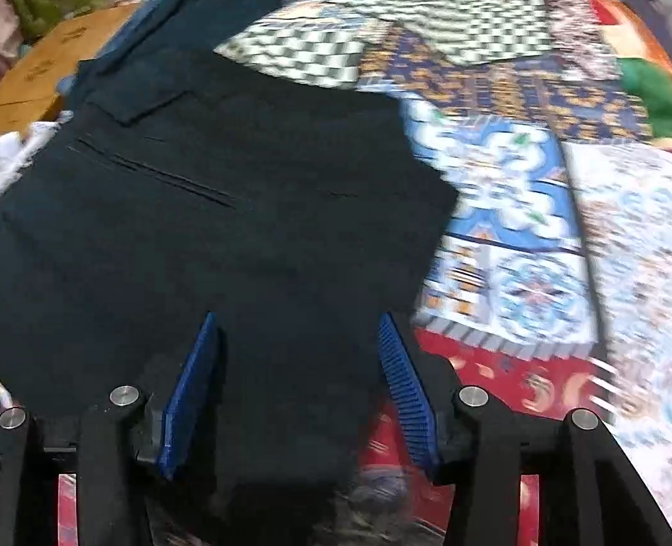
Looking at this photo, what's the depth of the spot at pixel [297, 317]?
roughly 153 mm
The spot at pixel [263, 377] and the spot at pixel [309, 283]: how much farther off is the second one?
roughly 24 mm
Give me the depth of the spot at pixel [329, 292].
roughly 161 mm
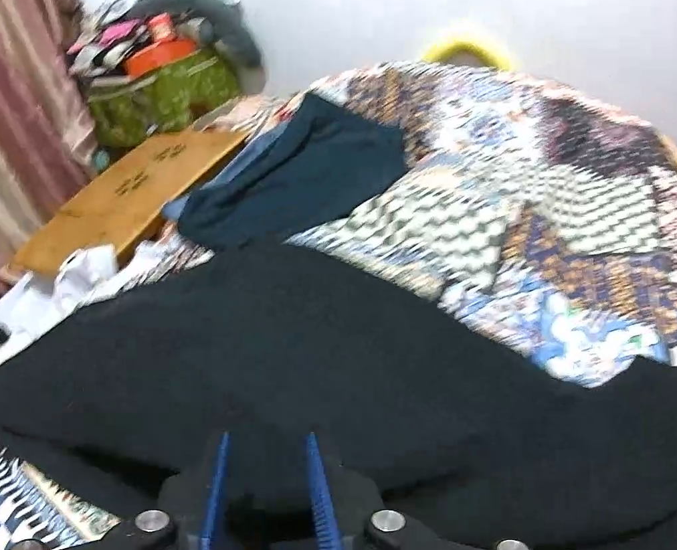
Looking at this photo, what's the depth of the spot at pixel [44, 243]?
roughly 683 mm
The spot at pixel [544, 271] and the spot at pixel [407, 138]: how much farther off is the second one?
roughly 322 mm
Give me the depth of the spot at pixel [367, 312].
roughly 259 mm
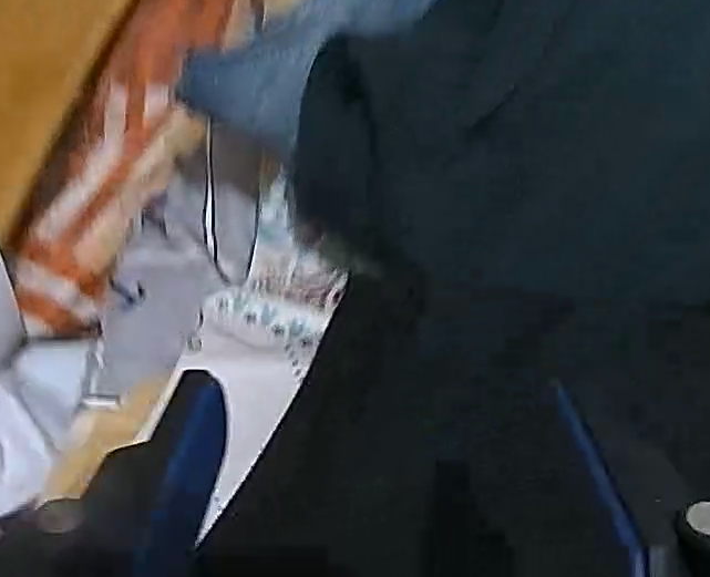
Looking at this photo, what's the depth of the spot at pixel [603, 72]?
roughly 278 mm
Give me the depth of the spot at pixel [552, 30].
roughly 273 mm
